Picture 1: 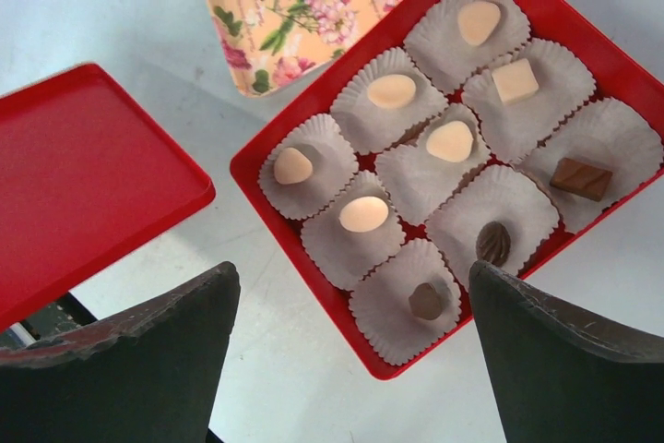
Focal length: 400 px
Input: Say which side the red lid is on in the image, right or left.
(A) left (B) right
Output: A
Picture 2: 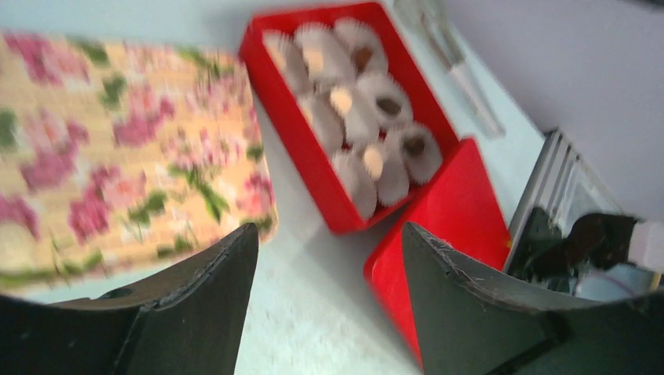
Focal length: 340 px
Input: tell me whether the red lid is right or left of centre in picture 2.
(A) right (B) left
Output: A
